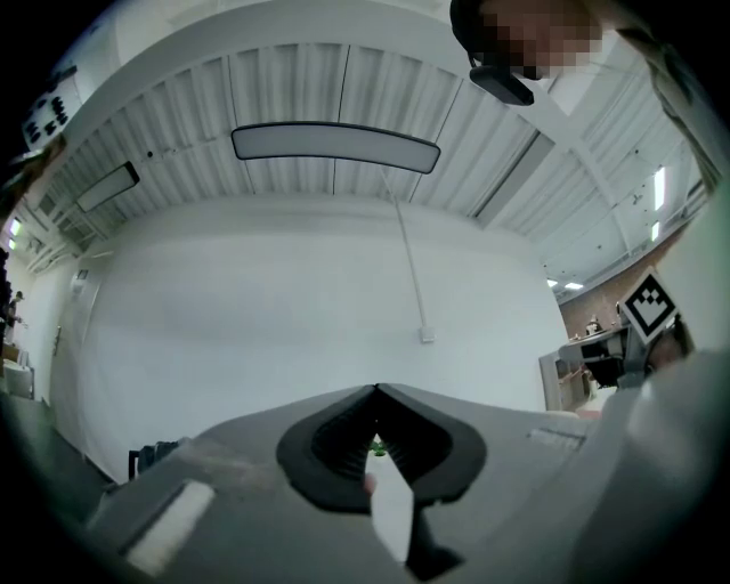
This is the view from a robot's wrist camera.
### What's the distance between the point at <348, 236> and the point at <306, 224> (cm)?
Roughly 33.2 cm

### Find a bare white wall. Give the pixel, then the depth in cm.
<286, 309>, 88.1 cm

